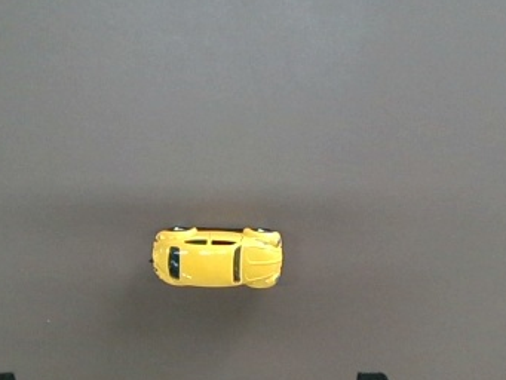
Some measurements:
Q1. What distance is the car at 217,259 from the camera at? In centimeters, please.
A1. 44.6 cm or so.

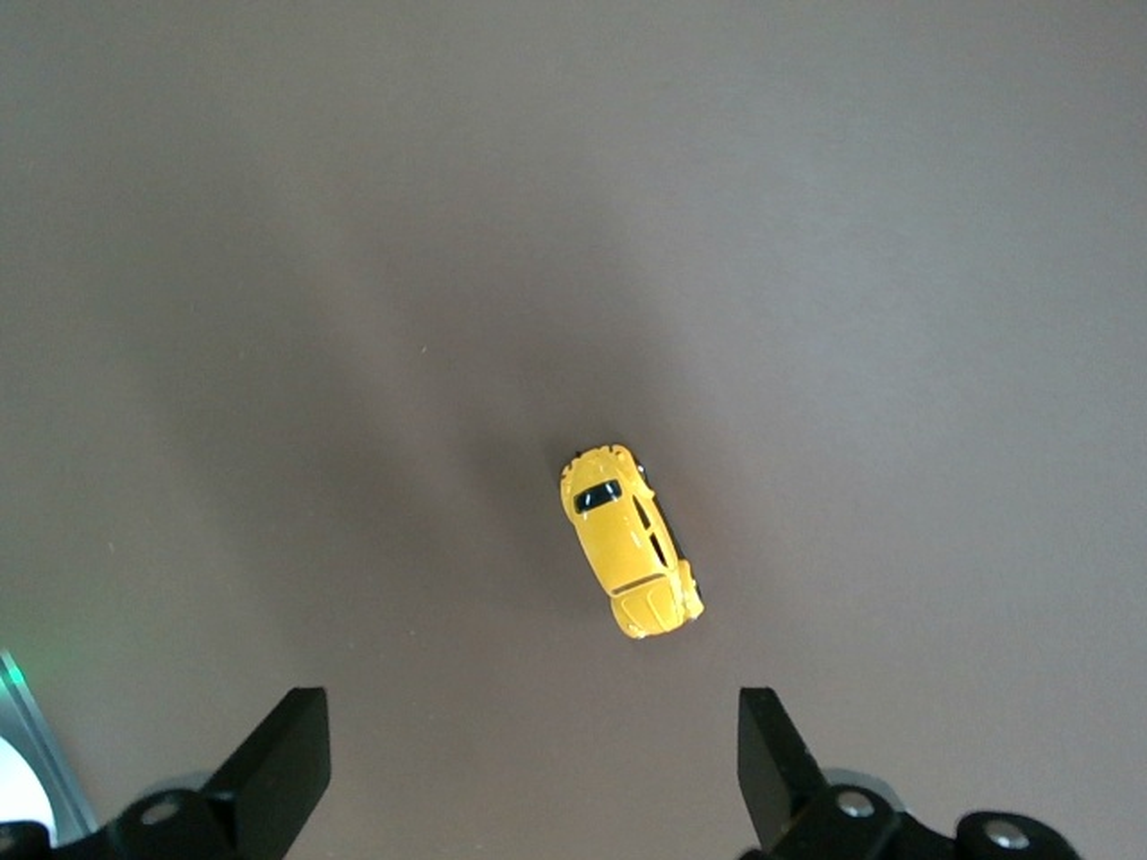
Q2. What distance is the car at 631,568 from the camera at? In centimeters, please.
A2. 34.8 cm or so.

